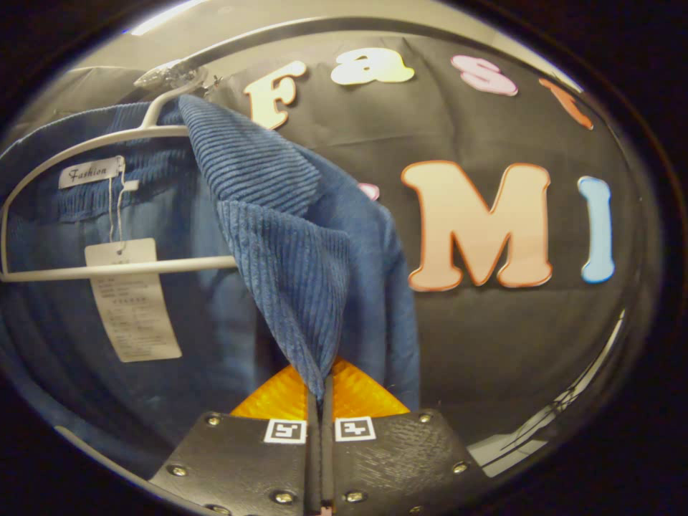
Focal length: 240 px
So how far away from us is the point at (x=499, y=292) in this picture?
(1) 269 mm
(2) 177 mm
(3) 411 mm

(3)

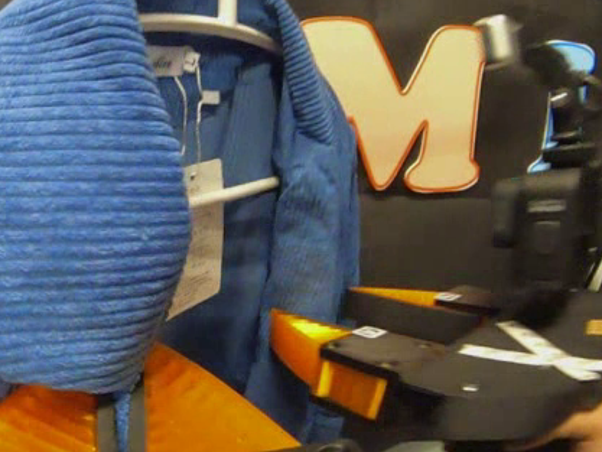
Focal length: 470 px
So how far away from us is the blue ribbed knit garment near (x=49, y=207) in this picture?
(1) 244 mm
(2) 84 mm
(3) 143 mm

(2)

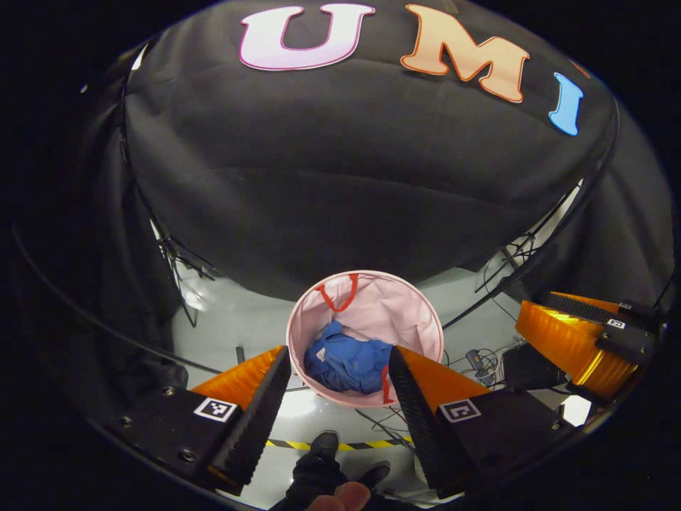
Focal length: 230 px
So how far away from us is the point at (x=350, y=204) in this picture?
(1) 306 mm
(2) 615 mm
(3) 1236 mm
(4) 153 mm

(2)

